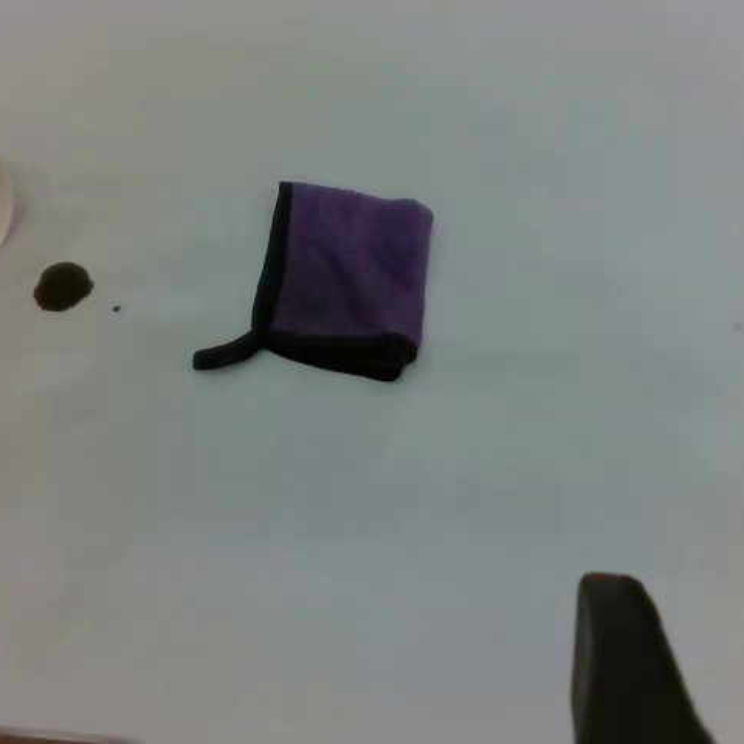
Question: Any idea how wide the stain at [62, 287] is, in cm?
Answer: 3.5 cm

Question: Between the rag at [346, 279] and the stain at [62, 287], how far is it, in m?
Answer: 0.175 m

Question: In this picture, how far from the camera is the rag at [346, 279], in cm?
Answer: 57.4 cm

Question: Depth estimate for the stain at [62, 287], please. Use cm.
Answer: 58.4 cm

